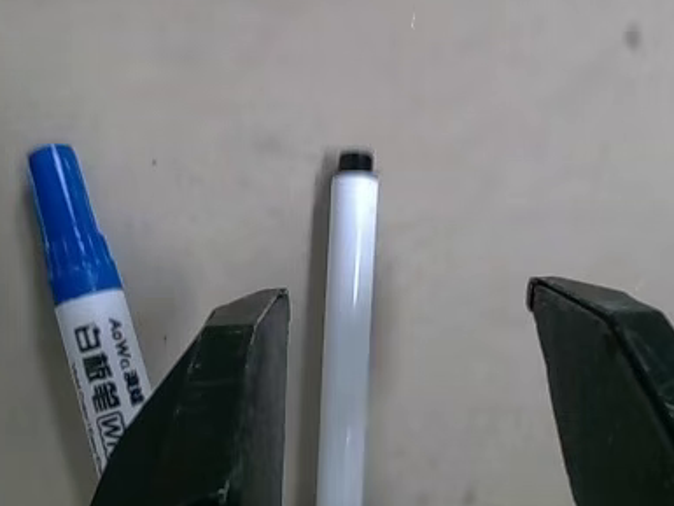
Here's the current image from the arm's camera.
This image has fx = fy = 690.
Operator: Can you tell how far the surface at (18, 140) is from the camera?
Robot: 142 millimetres
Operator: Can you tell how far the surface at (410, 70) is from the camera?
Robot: 147 millimetres
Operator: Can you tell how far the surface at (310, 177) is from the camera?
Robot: 145 millimetres
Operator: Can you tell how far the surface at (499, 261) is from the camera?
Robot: 146 millimetres
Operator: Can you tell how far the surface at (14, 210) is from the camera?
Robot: 141 millimetres
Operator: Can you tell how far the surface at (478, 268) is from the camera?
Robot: 146 millimetres
